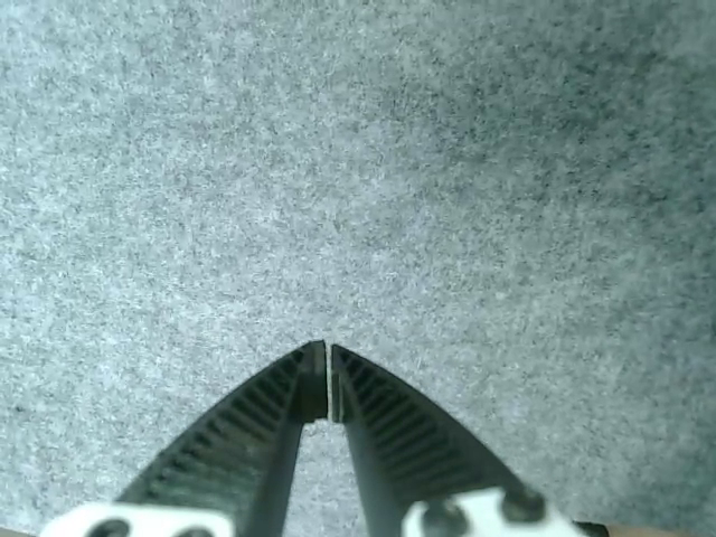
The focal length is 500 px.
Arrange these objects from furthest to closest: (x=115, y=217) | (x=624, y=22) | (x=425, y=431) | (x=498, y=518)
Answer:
(x=115, y=217) → (x=624, y=22) → (x=425, y=431) → (x=498, y=518)

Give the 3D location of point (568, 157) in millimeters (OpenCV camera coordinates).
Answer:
(82, -44, 197)

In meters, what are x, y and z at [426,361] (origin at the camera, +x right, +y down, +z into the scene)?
(0.031, 0.041, 0.225)

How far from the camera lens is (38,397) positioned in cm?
24.6

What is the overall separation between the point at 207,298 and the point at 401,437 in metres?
0.151

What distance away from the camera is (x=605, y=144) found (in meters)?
0.194

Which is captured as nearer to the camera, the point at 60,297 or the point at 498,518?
the point at 498,518

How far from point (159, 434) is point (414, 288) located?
0.144 metres

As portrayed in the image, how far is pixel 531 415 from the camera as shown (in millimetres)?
228

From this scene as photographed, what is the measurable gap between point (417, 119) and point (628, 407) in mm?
156

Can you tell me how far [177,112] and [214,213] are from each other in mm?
42

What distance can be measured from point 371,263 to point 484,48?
3.66 inches

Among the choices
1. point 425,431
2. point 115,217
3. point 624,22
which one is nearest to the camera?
point 425,431

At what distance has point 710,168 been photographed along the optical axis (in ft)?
0.635

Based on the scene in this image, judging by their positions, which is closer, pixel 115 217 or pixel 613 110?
pixel 613 110

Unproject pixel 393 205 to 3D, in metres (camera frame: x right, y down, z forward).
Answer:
(0.015, -0.027, 0.207)

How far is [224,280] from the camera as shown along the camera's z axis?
0.728 feet

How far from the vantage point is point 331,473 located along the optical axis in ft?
0.808

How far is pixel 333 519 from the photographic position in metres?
0.254

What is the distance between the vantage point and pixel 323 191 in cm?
20.7

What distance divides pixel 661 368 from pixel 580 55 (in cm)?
13.5

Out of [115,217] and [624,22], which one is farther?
[115,217]

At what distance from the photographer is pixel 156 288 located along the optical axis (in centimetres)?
22.6
